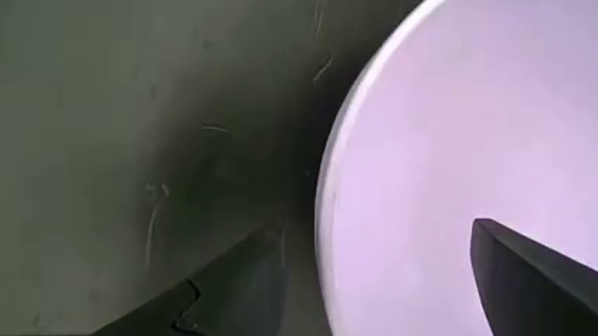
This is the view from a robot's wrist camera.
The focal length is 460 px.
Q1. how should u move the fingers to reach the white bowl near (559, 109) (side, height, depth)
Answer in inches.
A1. 3.0 in right, 0.5 in up, 3.2 in forward.

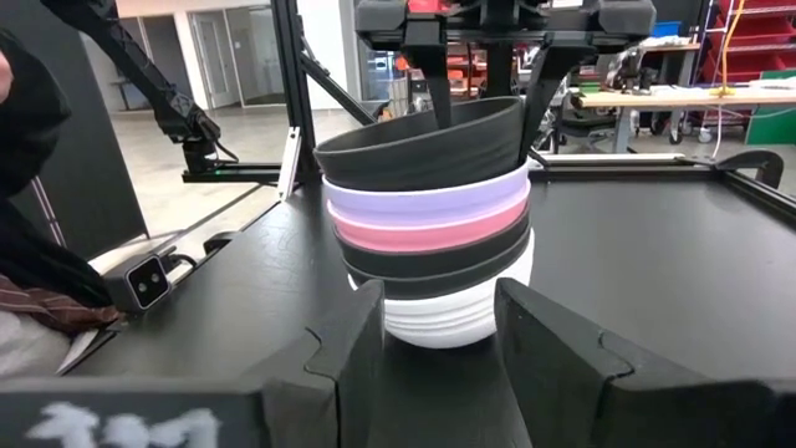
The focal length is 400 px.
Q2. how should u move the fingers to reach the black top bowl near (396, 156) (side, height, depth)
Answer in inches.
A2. 0.5 in left, 0.6 in up, 5.0 in forward.

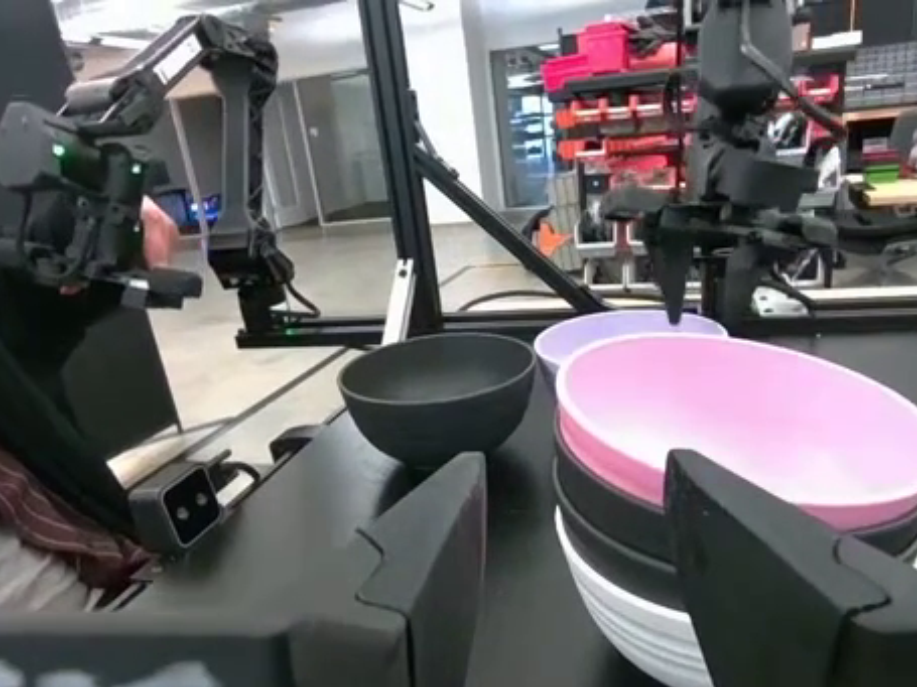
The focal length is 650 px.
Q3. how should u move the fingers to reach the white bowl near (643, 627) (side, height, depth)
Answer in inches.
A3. 1.5 in right, 4.5 in down, 3.6 in forward.

